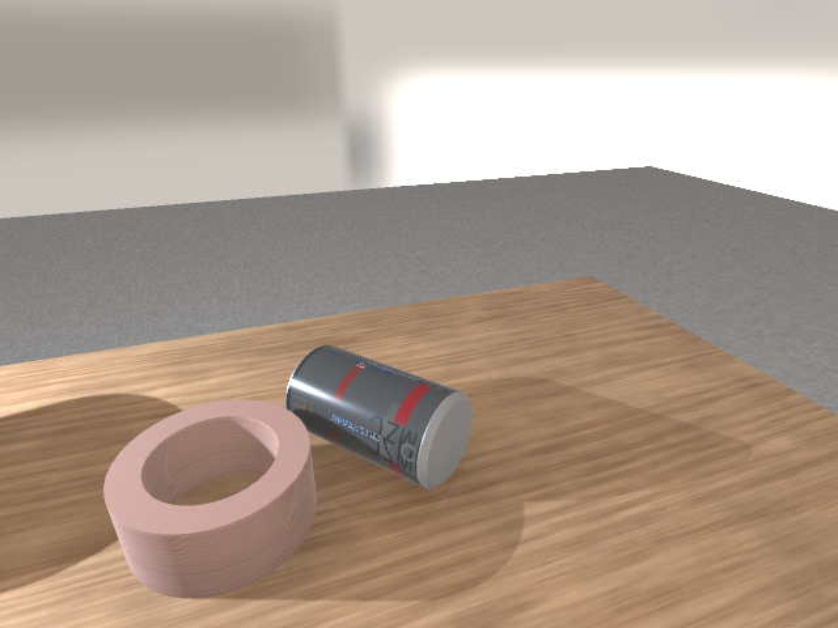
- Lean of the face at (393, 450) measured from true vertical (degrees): 9
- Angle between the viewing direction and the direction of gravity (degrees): 64
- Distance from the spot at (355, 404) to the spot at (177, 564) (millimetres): 130
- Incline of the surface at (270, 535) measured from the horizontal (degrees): 90
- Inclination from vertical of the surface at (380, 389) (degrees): 69
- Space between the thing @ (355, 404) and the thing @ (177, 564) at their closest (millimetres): 14
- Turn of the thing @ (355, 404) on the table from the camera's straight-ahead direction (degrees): 56
